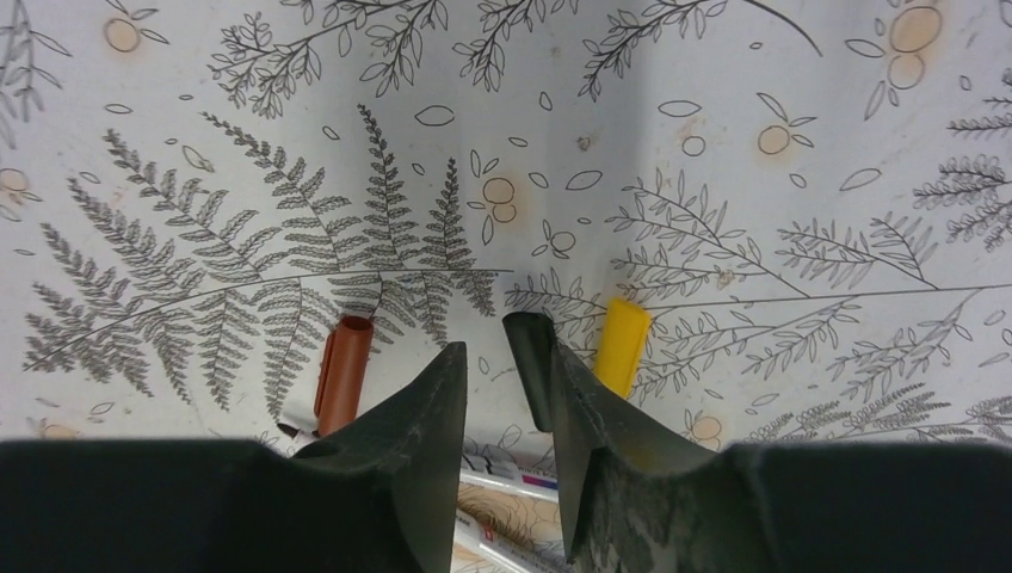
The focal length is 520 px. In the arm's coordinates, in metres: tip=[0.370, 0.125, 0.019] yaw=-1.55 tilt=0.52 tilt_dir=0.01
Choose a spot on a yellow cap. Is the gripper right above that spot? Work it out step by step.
Yellow cap: at (622, 344)
Spot straight below the gripper: (507, 336)
Offset right in the picture ≈ 0.035 m
Offset up in the picture ≈ -0.002 m
Picture right, in the arm's axes = (cos(yaw), sin(yaw)) = (cos(-1.55), sin(-1.55)) = (0.021, -1.000)
Picture up, in the arm's axes = (-sin(yaw), cos(yaw)) = (1.000, 0.021)
Move = offset right × picture right + offset up × picture up = 0.035 × (0.021, -1.000) + (-0.002) × (1.000, 0.021) = (-0.001, -0.035) m
Goal = tip + move = (0.370, 0.125) + (-0.001, -0.035) = (0.369, 0.090) m
Distance to move = √((-0.001)² + (-0.035)²) = 0.035 m
Lined up (within 0.02 m)? 0.035 ≥ 0.02, so no
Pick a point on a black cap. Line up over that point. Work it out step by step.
Black cap: at (528, 358)
Spot straight below the gripper: (507, 336)
Offset right in the picture ≈ 0.007 m
Offset up in the picture ≈ -0.007 m
Picture right, in the arm's axes = (cos(yaw), sin(yaw)) = (cos(-1.55), sin(-1.55)) = (0.021, -1.000)
Picture up, in the arm's axes = (-sin(yaw), cos(yaw)) = (1.000, 0.021)
Move = offset right × picture right + offset up × picture up = 0.007 × (0.021, -1.000) + (-0.007) × (1.000, 0.021) = (-0.007, -0.007) m
Goal = tip + move = (0.370, 0.125) + (-0.007, -0.007) = (0.363, 0.118) m
Distance to move = √((-0.007)² + (-0.007)²) = 0.010 m
Already lined up (within 0.02 m)? 0.010 < 0.02, so yes
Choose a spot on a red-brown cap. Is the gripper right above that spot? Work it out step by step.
Red-brown cap: at (343, 370)
Spot straight below the gripper: (507, 336)
Offset right in the picture ≈ -0.050 m
Offset up in the picture ≈ -0.009 m
Picture right, in the arm's axes = (cos(yaw), sin(yaw)) = (cos(-1.55), sin(-1.55)) = (0.021, -1.000)
Picture up, in the arm's axes = (-sin(yaw), cos(yaw)) = (1.000, 0.021)
Move = offset right × picture right + offset up × picture up = -0.050 × (0.021, -1.000) + (-0.009) × (1.000, 0.021) = (-0.010, 0.050) m
Goal = tip + move = (0.370, 0.125) + (-0.010, 0.050) = (0.360, 0.175) m
Distance to move = √((-0.010)² + 0.050²) = 0.051 m
Lined up (within 0.02 m)? 0.051 ≥ 0.02, so no
